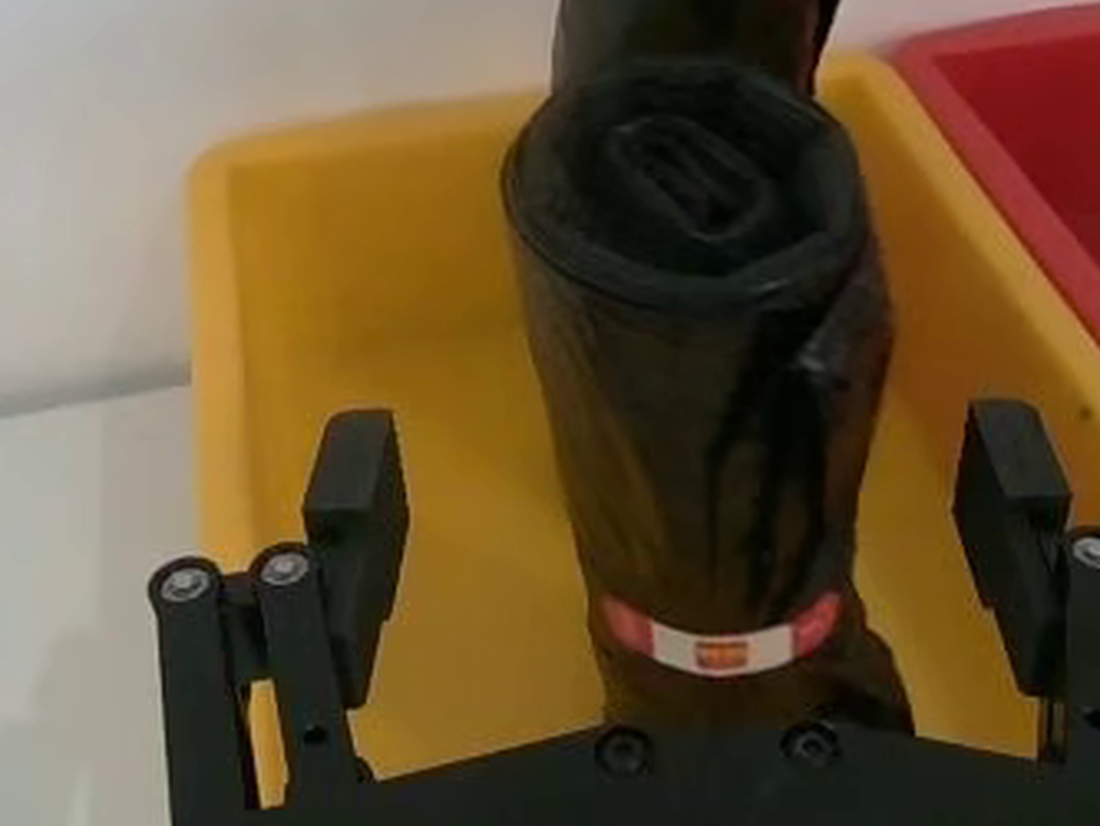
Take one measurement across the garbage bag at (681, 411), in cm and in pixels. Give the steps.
Actual size: about 4.3 cm
Endpoints: (552, 435), (884, 375)
Size in pixels = sqrt((884 - 552)^2 + (435 - 375)^2) = 337 px
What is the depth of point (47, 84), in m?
0.296
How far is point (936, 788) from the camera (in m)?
0.112
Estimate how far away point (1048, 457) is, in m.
0.164
